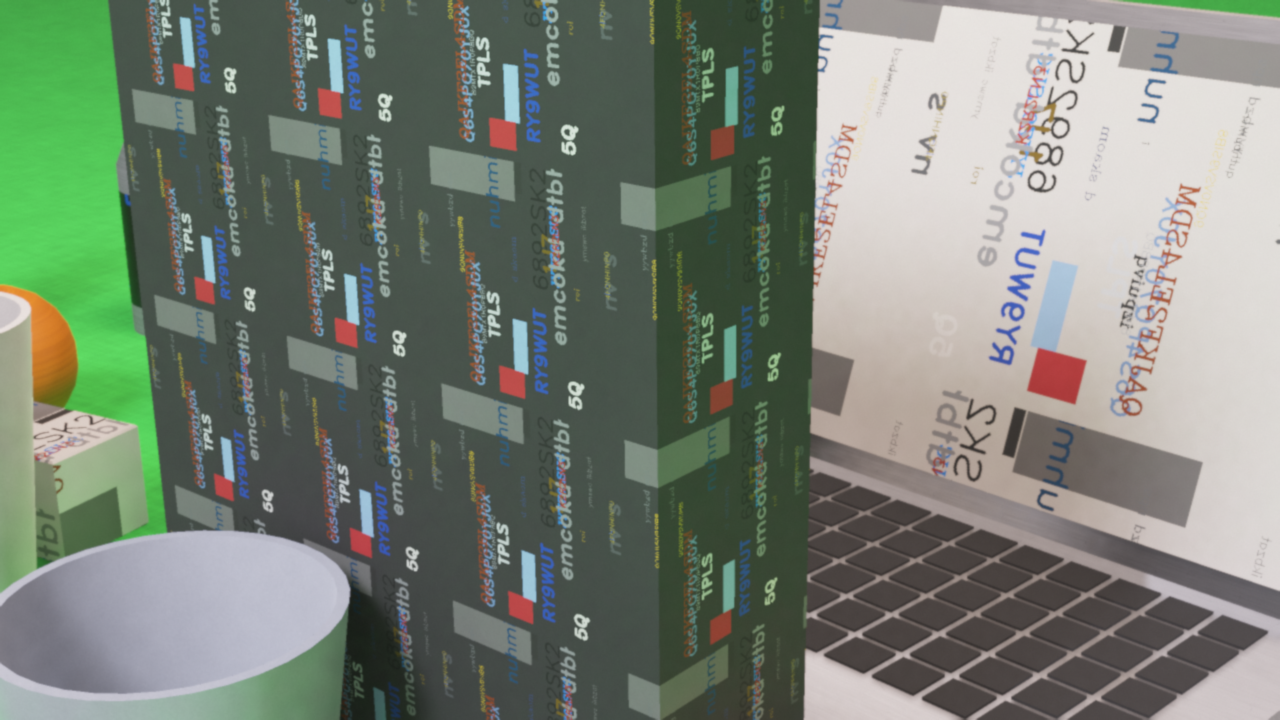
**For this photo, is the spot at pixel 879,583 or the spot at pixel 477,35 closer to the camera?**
The spot at pixel 477,35

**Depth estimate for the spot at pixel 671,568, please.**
37.5 centimetres

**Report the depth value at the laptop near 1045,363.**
63.9 centimetres

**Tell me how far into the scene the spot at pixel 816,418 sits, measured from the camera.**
70.7 centimetres

